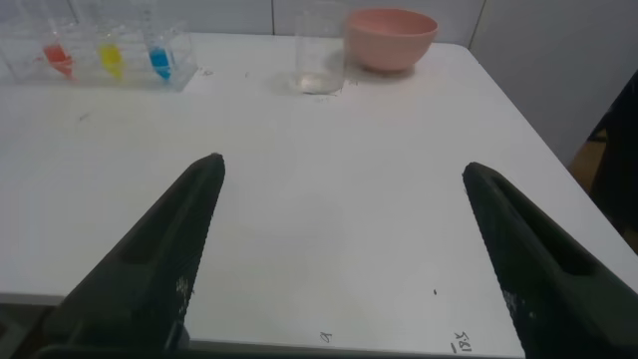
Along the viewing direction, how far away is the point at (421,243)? roughly 27.9 cm
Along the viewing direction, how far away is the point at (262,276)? roughly 25.2 cm
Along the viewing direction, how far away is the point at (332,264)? roughly 26.1 cm
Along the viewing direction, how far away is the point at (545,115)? roughly 75.5 cm
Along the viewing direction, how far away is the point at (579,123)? roughly 76.8 cm
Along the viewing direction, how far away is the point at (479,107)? roughly 46.1 cm
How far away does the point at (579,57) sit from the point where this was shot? roughly 66.5 cm
